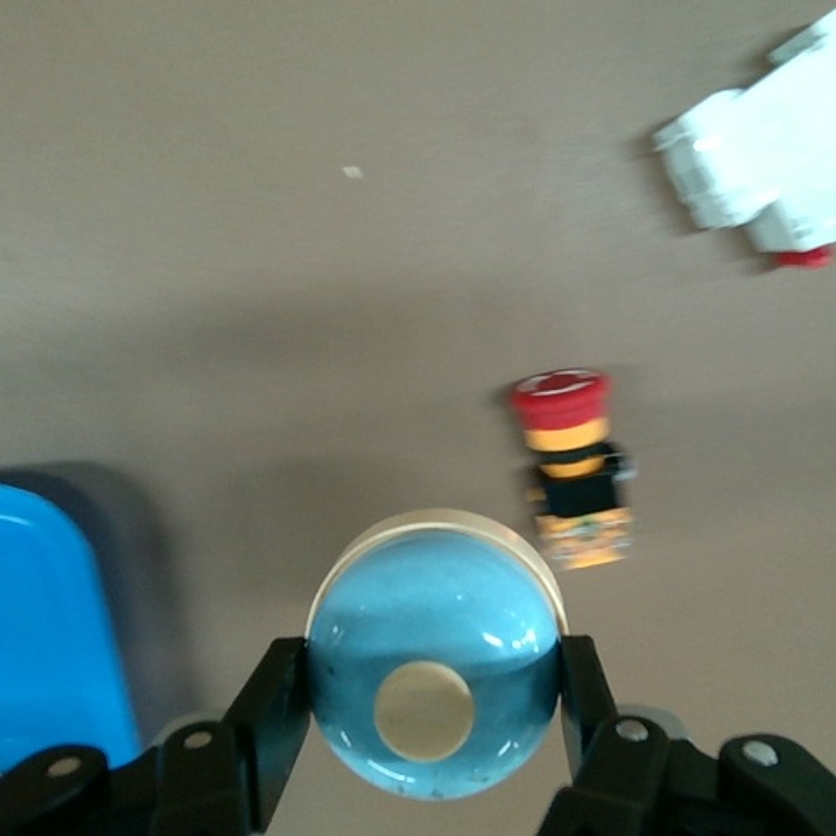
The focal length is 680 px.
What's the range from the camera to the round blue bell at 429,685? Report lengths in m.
About 0.132m
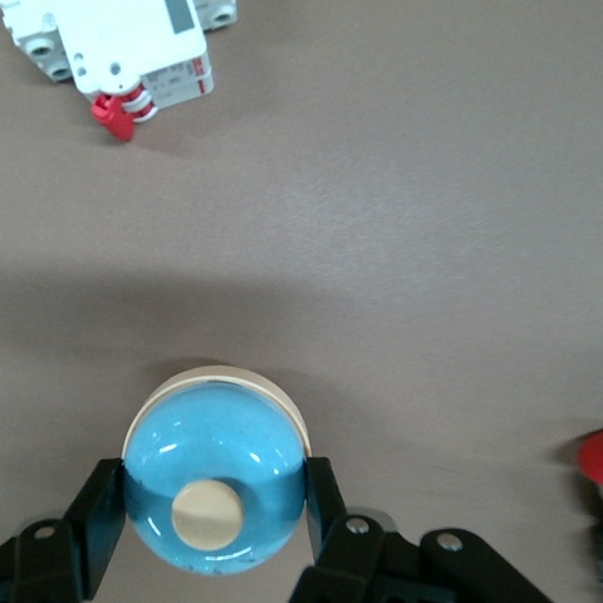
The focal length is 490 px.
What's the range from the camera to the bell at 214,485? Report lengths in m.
About 0.130m
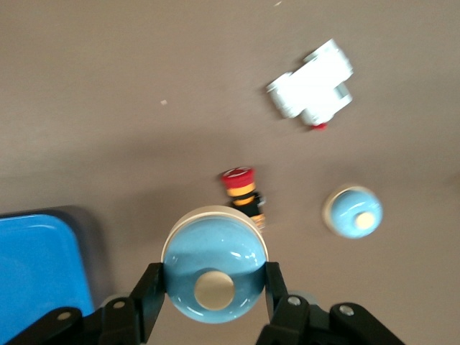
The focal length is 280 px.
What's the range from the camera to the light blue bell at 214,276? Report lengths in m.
About 0.135m
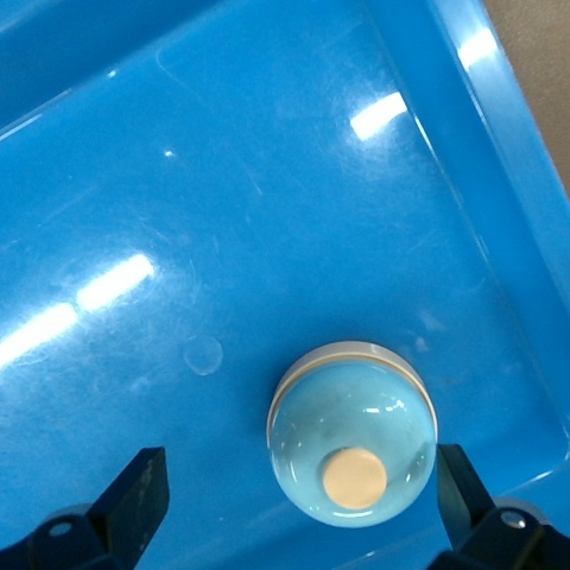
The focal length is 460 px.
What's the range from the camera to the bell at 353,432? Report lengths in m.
About 0.147m
